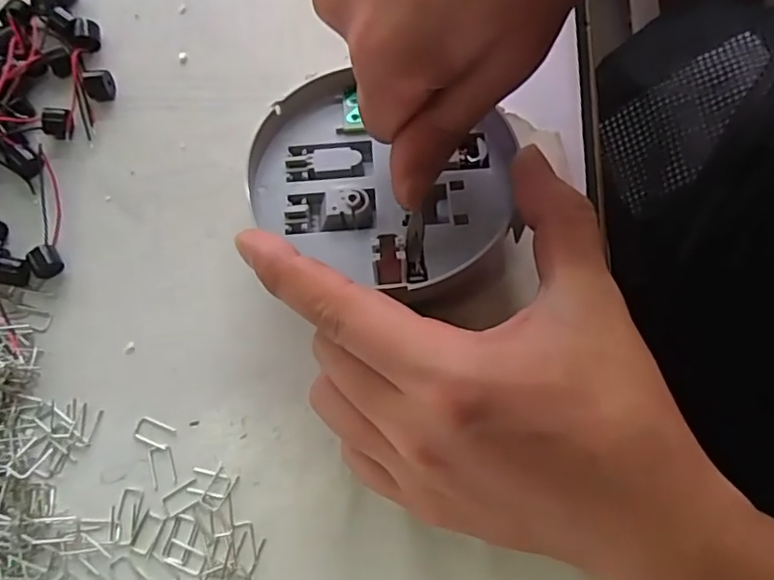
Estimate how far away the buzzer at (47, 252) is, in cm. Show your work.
Endpoints: (39, 145), (46, 280)
Actual span ≈ 5.7 cm
Apparent span = √((46 - 39)² + (280 - 145)²) = 135 px
Focal length ≈ 590 px
Distance from the camera = focal length · actual span / apparent span = 590 · 5.7 / 135 = 24.9 cm
